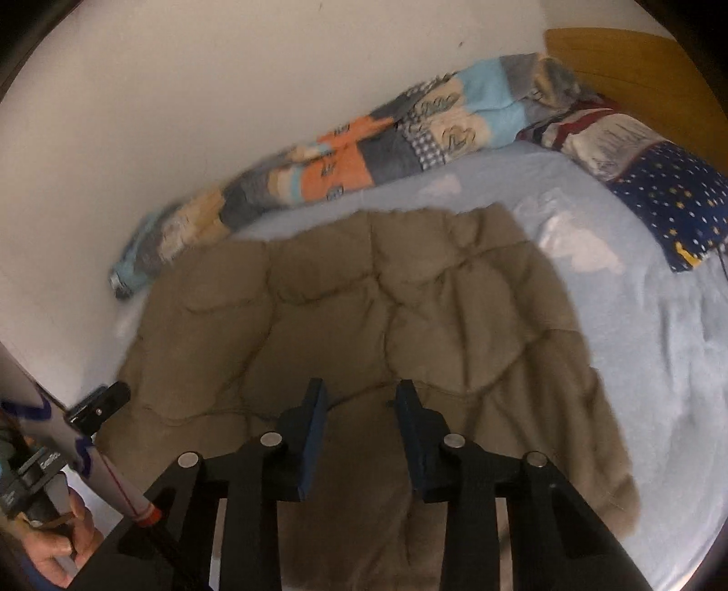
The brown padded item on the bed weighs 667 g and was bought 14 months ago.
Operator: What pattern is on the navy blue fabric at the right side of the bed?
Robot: Small yellow and white stars
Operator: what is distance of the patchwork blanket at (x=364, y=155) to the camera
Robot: 0.585 m.
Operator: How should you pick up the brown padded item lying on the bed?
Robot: Pinch a loose edge of the fabric gently and lift slowly so it doesn't snag or slip.
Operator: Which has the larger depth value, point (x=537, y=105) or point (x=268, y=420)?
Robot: Point (x=537, y=105).
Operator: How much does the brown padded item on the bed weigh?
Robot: 667 g
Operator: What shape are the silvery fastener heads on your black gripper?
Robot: Round
